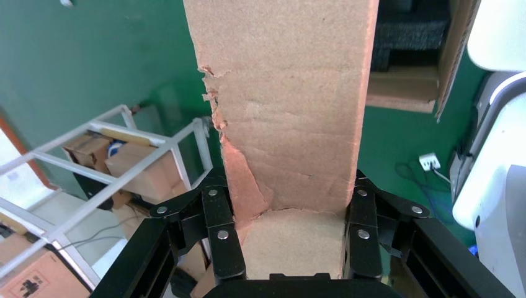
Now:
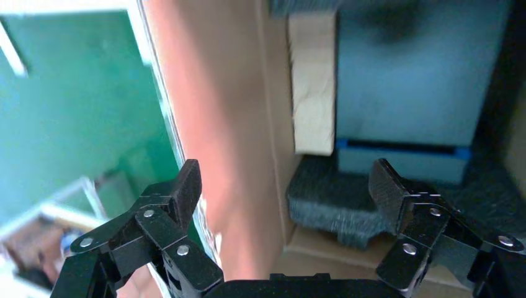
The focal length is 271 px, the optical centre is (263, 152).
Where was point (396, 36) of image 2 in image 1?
out of view
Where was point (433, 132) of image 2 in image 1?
out of view
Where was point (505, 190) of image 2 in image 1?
[441, 11]
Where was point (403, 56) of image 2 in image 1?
out of view
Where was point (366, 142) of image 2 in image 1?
out of view
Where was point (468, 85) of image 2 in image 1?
out of view
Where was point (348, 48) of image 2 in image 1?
out of view
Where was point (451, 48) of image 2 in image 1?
out of view
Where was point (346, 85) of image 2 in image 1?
out of view
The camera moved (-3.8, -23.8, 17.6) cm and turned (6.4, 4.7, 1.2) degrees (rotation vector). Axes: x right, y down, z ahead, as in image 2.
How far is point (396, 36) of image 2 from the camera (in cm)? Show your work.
Match in image 1: out of view, so can't triangulate
Estimated depth ≈ 33.7 cm
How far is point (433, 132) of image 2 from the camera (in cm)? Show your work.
Match in image 1: out of view, so can't triangulate
Estimated depth ≈ 35.9 cm
